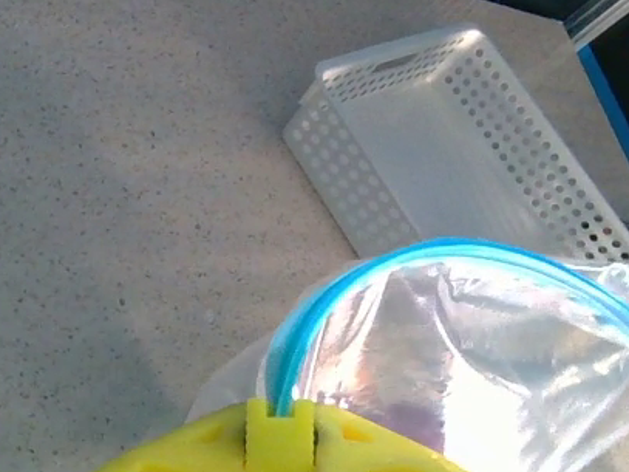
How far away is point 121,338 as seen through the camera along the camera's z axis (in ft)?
1.28

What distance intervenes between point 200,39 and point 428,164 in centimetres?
25.7

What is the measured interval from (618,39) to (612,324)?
920 millimetres

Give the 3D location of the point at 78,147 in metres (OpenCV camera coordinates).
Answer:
(-0.173, -0.064, 0.428)

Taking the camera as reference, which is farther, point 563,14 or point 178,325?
point 563,14

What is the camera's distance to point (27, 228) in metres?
0.39

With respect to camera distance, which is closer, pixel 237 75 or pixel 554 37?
pixel 237 75

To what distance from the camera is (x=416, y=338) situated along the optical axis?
0.15m

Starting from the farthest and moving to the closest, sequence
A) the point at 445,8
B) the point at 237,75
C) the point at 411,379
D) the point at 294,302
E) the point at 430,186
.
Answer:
the point at 445,8, the point at 430,186, the point at 237,75, the point at 294,302, the point at 411,379

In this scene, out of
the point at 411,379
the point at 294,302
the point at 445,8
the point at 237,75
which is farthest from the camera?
the point at 445,8

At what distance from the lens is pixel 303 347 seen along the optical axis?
0.09 meters

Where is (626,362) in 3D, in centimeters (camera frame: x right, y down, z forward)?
(8.6, 3.5, 17.3)

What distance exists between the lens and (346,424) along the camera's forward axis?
0.08 metres

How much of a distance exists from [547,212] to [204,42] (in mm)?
383

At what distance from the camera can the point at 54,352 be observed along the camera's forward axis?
0.36 metres

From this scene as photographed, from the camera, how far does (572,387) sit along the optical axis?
0.567 ft

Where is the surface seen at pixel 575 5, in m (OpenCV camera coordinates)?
(0.390, -0.345, 0.915)

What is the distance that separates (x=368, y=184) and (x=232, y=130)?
0.13m

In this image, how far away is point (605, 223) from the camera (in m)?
0.60

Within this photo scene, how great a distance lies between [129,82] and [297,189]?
0.541 feet

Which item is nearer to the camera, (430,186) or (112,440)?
(112,440)

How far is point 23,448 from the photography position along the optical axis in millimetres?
335
